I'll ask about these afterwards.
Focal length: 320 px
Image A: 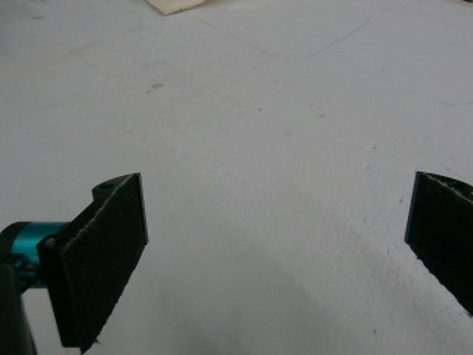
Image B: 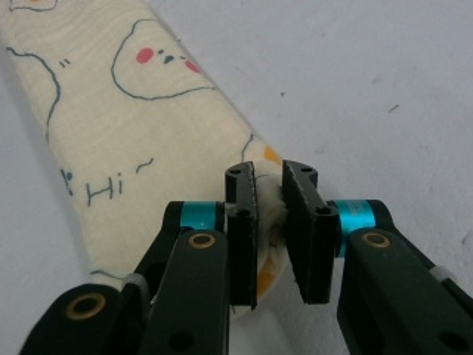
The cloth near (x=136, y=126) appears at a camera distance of 13 cm.
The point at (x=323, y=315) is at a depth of 10 cm.
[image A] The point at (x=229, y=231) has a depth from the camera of 16 cm.
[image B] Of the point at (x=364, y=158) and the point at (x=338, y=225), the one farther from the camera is the point at (x=364, y=158).
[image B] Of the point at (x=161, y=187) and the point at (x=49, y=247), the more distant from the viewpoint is the point at (x=49, y=247).
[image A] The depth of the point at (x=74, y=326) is 6 cm.
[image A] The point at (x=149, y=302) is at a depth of 14 cm.
